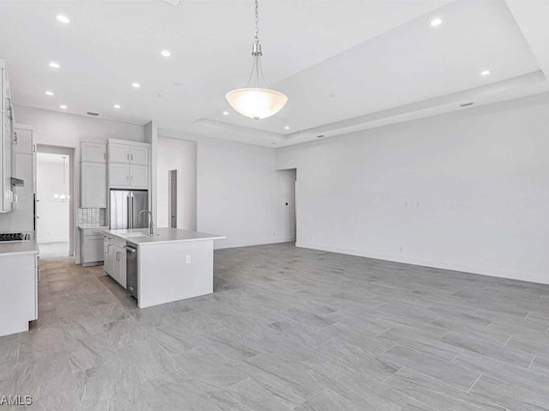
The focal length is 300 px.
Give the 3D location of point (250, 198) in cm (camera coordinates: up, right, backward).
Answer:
(22, -79, -977)

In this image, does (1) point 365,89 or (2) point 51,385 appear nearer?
(2) point 51,385

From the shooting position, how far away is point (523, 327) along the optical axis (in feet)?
11.1

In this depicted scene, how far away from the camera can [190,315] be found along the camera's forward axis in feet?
12.2

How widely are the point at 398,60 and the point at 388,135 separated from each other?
331cm

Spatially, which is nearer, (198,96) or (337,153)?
(198,96)

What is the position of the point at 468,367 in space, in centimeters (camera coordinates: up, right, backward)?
(-138, 164, -255)

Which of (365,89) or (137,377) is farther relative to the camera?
(365,89)

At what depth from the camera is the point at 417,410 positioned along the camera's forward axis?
201 cm

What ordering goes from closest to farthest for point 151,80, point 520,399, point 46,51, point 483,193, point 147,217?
point 520,399 → point 46,51 → point 151,80 → point 483,193 → point 147,217

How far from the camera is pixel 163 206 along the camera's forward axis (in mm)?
10529

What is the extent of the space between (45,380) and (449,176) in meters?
7.02

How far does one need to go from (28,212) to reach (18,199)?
0.85 feet

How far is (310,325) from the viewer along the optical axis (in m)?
3.43

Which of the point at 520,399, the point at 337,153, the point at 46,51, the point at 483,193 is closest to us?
the point at 520,399

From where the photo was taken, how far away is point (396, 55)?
4.06m

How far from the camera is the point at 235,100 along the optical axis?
10.5ft

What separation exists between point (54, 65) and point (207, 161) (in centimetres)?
478

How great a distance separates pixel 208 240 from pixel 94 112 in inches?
162

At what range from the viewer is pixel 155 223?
736 centimetres

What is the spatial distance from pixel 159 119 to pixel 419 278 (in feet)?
21.1

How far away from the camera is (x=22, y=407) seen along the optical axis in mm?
2039

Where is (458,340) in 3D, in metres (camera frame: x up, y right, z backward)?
(-1.37, 1.86, -3.06)
